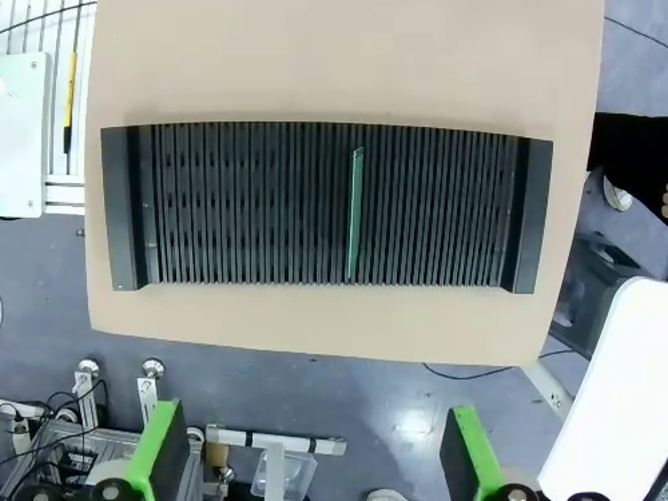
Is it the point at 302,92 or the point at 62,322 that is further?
the point at 62,322

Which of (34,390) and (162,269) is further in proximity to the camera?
(34,390)

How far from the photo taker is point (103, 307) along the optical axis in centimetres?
54.0

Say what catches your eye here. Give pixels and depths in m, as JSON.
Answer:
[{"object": "black ribbed rack", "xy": [227, 205], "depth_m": 0.503}]

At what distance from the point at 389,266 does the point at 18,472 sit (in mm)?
1383

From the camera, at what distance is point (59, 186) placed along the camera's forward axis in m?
0.621

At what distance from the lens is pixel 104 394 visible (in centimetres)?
155.2

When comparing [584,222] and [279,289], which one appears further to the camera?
[584,222]

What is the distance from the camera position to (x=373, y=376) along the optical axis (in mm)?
1617

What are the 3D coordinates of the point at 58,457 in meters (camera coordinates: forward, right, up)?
(1.359, -0.961, -0.715)

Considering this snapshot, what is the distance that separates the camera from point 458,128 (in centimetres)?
52.0

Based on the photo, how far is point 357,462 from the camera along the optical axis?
1.723 metres

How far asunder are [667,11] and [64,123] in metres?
1.901

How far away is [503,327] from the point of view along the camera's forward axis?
1.959 ft

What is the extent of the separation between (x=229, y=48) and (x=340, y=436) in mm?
1512

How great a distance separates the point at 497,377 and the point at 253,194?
146.5 cm

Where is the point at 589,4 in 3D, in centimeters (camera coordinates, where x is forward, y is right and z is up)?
(48.5, 32.3, 31.2)

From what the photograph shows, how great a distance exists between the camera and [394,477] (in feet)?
5.793
